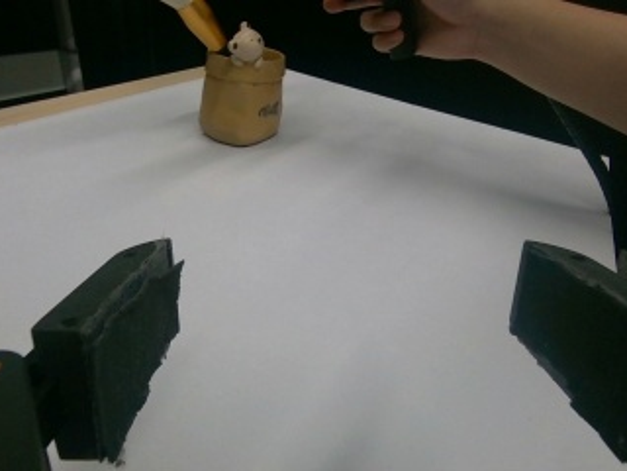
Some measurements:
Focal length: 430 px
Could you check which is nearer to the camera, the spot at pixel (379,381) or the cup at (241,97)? The spot at pixel (379,381)
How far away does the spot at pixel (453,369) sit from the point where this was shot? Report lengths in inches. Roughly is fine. 9 inches
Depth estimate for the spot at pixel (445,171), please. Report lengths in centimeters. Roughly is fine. 42 centimeters
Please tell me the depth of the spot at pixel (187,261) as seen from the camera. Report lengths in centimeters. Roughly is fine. 26 centimeters
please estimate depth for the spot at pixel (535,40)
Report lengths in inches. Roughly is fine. 13 inches
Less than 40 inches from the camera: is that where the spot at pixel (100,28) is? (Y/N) N
